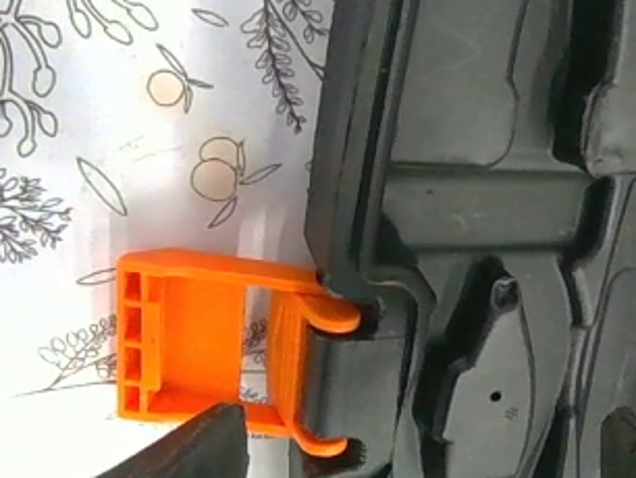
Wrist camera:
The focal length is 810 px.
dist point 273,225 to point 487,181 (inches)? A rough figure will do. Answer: ~2 inches.
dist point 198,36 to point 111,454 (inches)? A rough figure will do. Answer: ~4 inches.
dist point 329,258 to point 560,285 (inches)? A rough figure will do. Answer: ~3 inches.
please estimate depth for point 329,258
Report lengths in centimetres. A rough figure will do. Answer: ~15 centimetres.
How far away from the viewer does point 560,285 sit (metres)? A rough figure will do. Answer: ~0.19 metres.
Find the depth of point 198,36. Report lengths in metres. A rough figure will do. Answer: ~0.16 metres.
